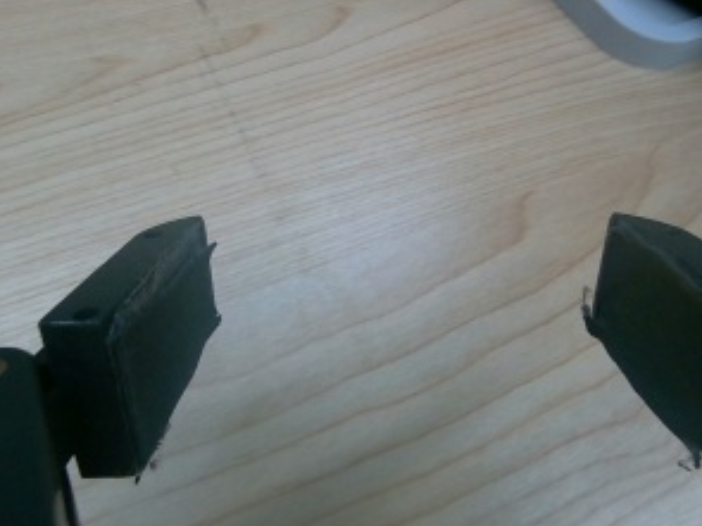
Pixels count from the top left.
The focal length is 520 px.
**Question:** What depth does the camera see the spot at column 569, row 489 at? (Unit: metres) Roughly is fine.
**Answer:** 0.11

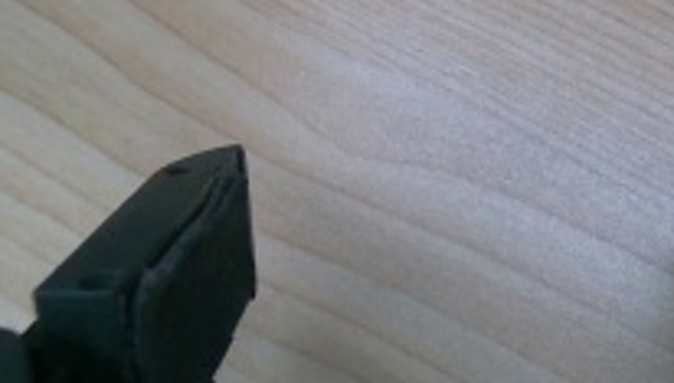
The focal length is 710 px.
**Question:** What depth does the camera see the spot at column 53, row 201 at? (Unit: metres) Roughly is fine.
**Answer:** 0.13

